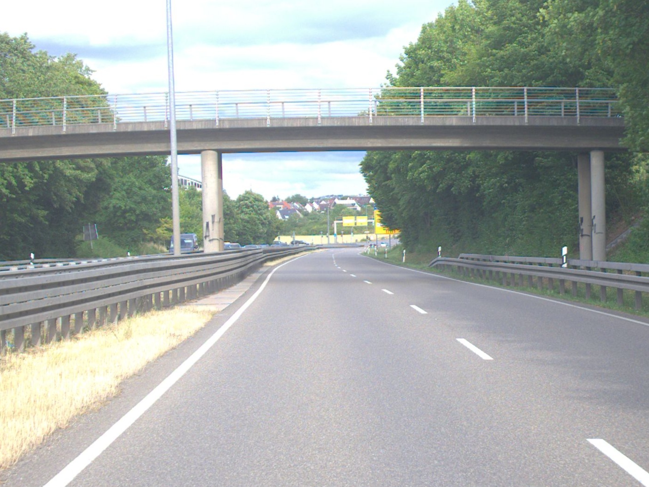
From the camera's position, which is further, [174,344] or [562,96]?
[562,96]

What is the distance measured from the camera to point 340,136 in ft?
188

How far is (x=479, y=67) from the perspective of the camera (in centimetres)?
7560

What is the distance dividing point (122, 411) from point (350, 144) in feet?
143

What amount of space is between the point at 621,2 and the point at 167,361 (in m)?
23.3

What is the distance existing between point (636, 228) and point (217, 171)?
697 inches

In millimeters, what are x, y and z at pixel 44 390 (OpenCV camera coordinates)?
(-2542, 1324, 14543)

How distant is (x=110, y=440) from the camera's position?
1206cm

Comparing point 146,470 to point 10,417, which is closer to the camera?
point 146,470

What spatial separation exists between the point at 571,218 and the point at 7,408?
59.0 metres

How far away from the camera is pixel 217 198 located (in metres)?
58.1

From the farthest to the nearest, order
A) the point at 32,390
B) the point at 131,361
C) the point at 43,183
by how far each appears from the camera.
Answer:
the point at 43,183, the point at 131,361, the point at 32,390

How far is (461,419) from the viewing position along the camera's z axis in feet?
43.6

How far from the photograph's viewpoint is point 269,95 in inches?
2224

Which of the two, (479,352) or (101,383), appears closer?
(101,383)

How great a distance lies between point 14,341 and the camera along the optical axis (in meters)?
20.9

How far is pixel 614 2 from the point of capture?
134 ft

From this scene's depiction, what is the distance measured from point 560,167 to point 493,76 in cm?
667

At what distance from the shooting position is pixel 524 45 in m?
65.0

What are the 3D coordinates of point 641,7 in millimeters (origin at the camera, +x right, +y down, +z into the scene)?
(8561, -6321, 43008)

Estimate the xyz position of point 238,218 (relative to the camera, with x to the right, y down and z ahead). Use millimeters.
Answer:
(-3270, -957, 60956)

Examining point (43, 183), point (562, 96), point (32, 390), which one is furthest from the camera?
point (43, 183)

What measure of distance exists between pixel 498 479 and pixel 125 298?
59.7 ft
